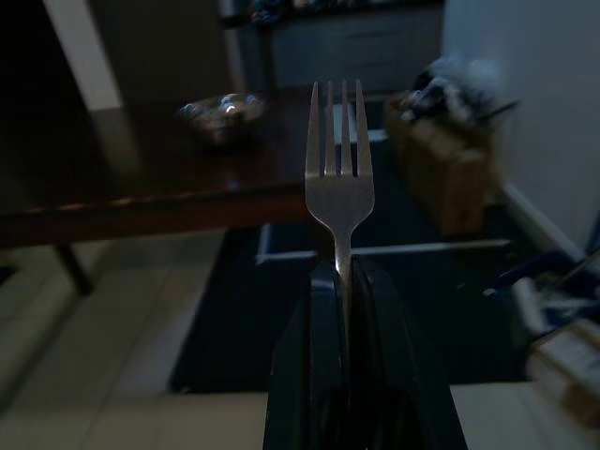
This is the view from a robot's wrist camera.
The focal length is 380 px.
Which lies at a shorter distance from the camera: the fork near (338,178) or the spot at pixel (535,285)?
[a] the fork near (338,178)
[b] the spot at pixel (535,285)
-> a
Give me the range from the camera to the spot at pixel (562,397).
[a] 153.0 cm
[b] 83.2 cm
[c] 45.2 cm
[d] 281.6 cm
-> b
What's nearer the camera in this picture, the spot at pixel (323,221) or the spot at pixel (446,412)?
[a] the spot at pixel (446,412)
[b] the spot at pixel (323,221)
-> a
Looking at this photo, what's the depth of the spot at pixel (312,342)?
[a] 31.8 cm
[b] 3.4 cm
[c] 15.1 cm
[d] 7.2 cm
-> d
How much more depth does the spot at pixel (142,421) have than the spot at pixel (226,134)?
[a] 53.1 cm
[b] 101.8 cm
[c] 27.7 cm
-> c
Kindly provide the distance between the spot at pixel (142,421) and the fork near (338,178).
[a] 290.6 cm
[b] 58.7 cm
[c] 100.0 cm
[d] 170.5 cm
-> c
